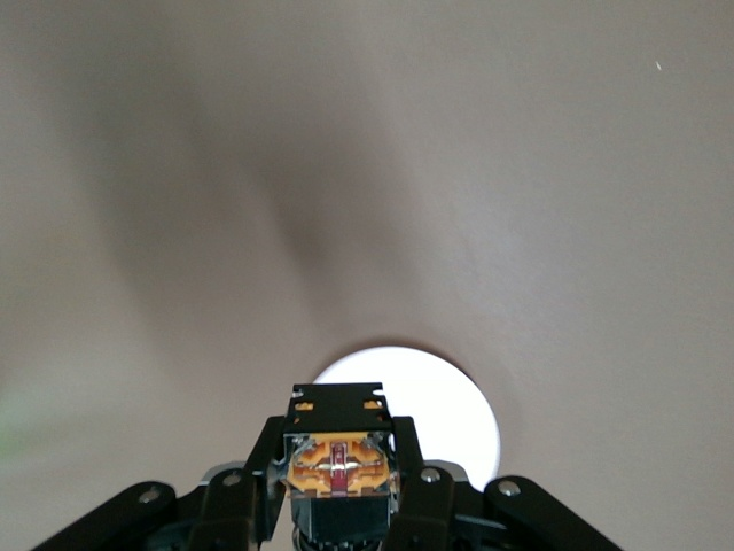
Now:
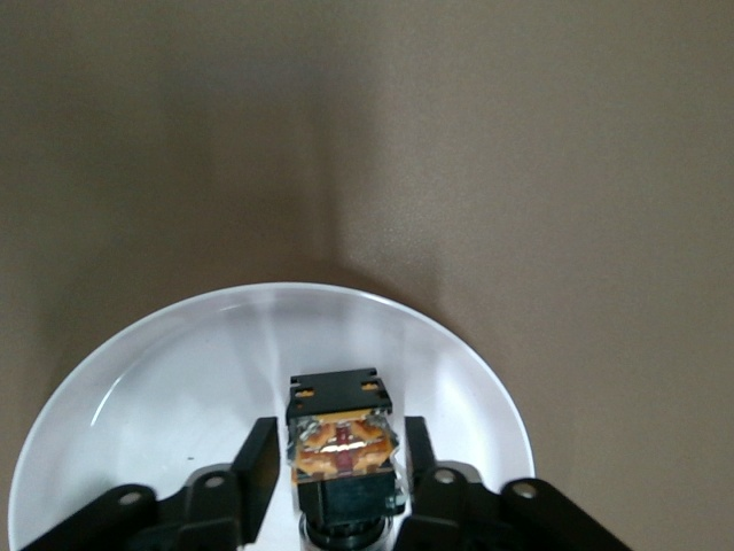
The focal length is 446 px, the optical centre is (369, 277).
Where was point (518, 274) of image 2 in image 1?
[456, 323]
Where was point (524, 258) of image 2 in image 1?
[456, 316]
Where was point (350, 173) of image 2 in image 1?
[377, 306]
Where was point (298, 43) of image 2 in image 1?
[345, 270]
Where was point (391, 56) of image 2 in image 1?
[377, 263]
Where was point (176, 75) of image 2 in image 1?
[310, 294]
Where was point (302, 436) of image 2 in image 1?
moved
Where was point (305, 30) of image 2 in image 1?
[346, 265]
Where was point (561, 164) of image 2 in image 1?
[456, 276]
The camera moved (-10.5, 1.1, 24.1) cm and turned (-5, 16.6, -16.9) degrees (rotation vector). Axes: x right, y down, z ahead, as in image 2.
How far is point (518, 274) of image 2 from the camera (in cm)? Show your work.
Match in image 1: (456, 323)
Lens distortion: small
Corrected for the turn = (456, 323) rotated by (5, -16.6, 16.9) degrees = (316, 288)
Parallax in x = 316 - 518 = -202 px
Pixels from centre = 316 - 369 = -53 px
Depth = (focal length * move right - pixels from centre * move ahead) / parallax = (446 * (-10.5) - (-53) * 24.1) / (-202) = (-4683 - (-1277.3)) / (-202) = -3405.7 / (-202) = 16.9 cm
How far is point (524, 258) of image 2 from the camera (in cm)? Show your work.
Match in image 1: (456, 316)
Lens distortion: small
Corrected for the turn = (456, 316) rotated by (5, -16.6, 16.9) degrees = (318, 281)
Parallax in x = 318 - 524 = -206 px
Pixels from centre = 318 - 369 = -51 px
Depth = (focal length * move right - pixels from centre * move ahead) / parallax = (446 * (-10.5) - (-51) * 24.1) / (-206) = (-4683 - (-1229.1)) / (-206) = -3453.9 / (-206) = 16.8 cm
